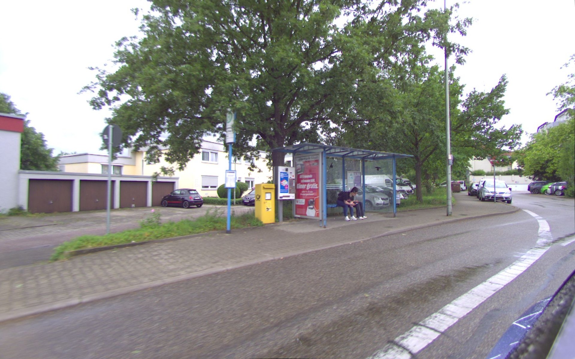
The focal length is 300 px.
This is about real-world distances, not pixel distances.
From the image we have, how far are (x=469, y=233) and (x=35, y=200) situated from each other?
2190 centimetres

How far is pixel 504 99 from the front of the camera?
1431 cm

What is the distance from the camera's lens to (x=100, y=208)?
20.9 m

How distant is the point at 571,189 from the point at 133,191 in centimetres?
3790

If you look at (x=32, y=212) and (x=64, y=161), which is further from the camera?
(x=64, y=161)

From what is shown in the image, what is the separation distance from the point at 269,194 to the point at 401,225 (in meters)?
4.06

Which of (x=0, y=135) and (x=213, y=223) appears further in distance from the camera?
(x=0, y=135)

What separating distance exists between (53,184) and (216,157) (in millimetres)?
15223

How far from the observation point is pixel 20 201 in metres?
16.9

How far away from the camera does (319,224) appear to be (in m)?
9.35

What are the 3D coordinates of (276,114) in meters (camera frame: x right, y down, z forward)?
(-0.30, -2.39, 11.96)

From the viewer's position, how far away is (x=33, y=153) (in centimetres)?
2327

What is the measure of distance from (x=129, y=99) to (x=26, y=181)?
1277 centimetres

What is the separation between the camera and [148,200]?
24099 millimetres

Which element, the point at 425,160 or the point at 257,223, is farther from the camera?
the point at 425,160

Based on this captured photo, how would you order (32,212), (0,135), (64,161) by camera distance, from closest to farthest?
(0,135) → (32,212) → (64,161)

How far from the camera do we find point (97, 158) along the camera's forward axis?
30246mm

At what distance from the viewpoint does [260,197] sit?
9.18 meters

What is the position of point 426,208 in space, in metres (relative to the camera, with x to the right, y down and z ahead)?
(6.99, 1.50, 14.57)

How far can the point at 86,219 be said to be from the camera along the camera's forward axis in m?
15.6

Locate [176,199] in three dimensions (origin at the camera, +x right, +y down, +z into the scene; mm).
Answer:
(-8513, 1796, 23583)

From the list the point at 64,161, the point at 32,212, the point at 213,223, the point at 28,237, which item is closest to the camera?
the point at 213,223

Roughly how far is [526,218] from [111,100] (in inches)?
634
